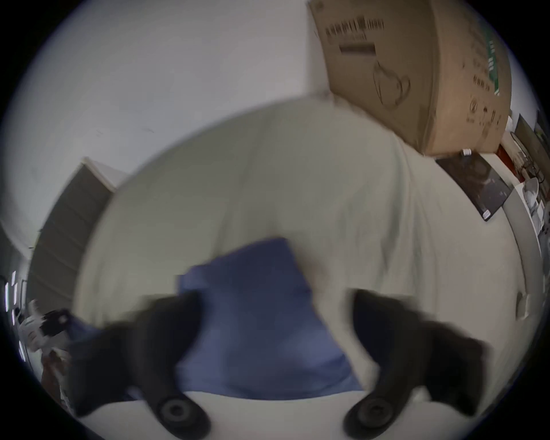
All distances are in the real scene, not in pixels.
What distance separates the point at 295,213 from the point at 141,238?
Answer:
about 0.359 metres
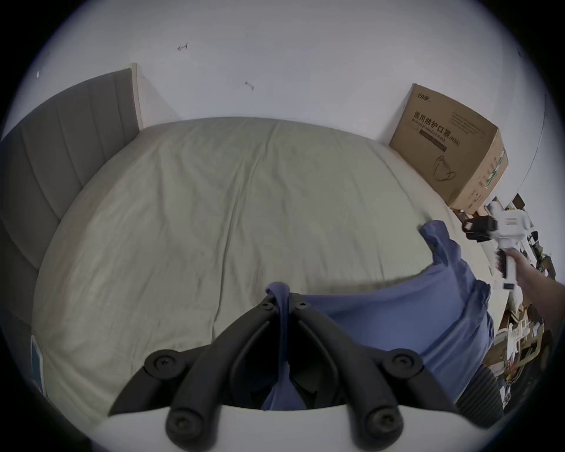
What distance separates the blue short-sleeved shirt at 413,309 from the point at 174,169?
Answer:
about 0.585 metres
